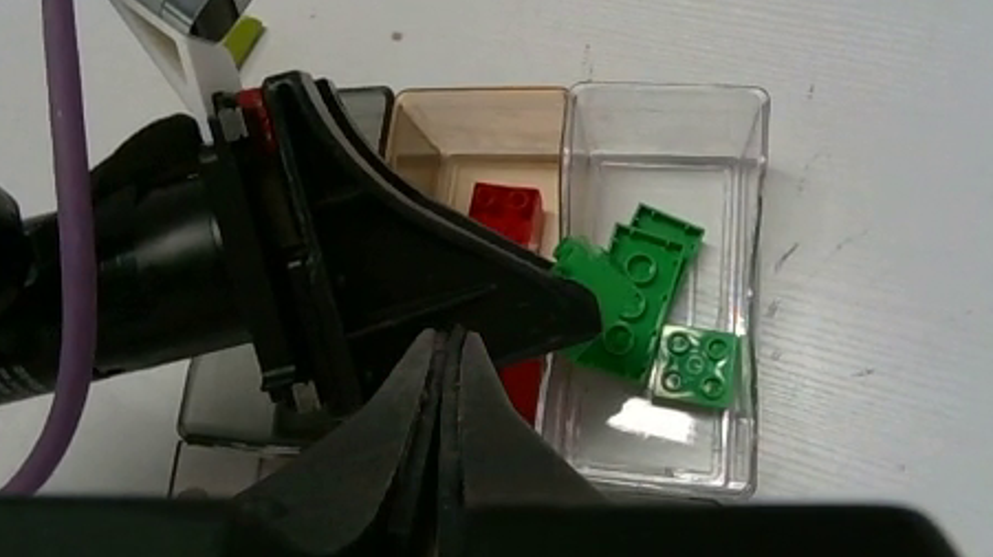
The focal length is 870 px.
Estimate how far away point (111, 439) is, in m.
0.447
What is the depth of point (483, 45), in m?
0.454
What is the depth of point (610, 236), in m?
0.406
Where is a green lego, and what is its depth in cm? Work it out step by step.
Location: (699, 359)
Opposite edges: (656, 360), (737, 373)
Size in the image = sqrt((737 - 656)**2 + (373 - 360)**2) = 82 px
Actual size ~ 3.3 cm
Distance from the camera = focal length * actual size / size in the image = 870 * 3.3 / 82 = 35.0 cm
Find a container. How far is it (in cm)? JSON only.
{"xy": [679, 150], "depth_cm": 40.2}
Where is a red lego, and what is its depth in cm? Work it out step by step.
Location: (514, 210)
Opposite edges: (469, 208), (543, 220)
Size in the image = sqrt((543 - 469)**2 + (220 - 208)**2) = 75 px
Actual size ~ 3.5 cm
Distance from the camera = focal length * actual size / size in the image = 870 * 3.5 / 75 = 40.6 cm
